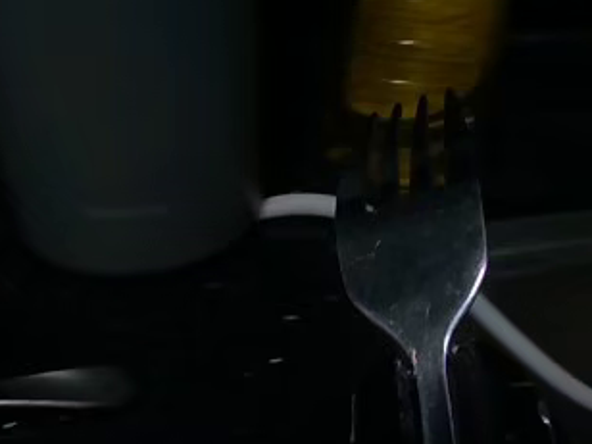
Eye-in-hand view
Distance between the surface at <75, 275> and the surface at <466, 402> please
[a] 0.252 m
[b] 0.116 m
a
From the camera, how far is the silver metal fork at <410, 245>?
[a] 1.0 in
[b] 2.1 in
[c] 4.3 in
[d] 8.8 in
c
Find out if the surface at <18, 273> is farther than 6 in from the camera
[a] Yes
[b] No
a
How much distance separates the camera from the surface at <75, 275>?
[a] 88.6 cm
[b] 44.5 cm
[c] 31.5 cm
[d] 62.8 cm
c
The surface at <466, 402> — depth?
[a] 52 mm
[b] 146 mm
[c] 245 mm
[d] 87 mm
d
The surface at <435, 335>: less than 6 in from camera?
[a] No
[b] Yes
b
